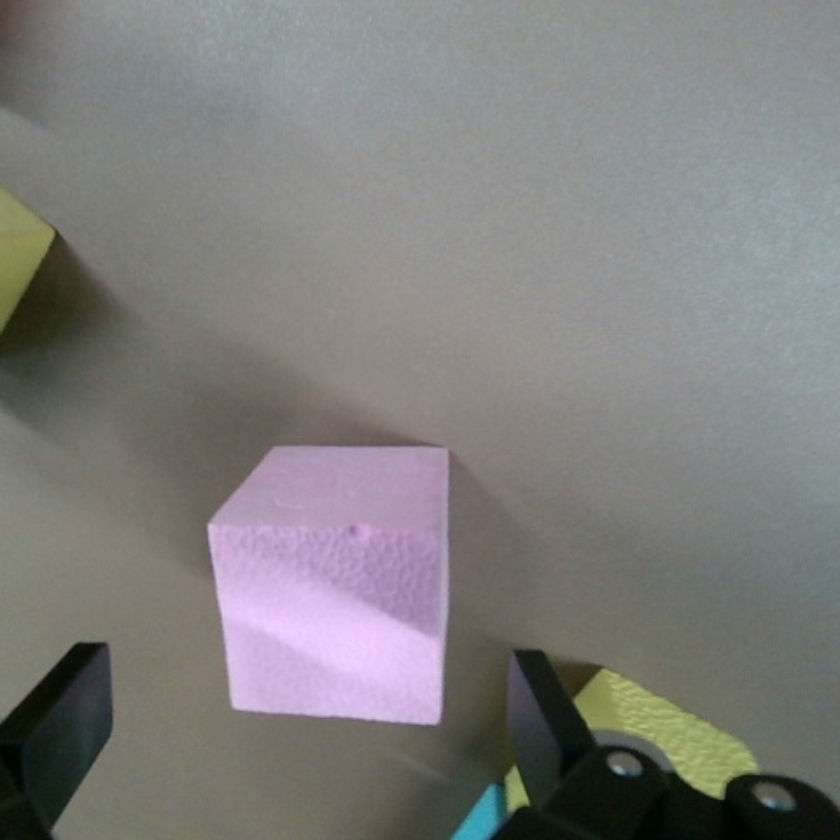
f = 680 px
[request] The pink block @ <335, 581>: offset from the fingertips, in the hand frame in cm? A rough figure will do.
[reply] It's 1 centimetre right, 2 centimetres up and 1 centimetre forward.
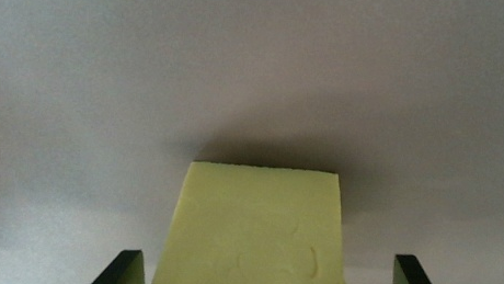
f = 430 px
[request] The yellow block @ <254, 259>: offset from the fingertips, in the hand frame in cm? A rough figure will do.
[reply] It's 0 centimetres left, 2 centimetres up and 3 centimetres back.
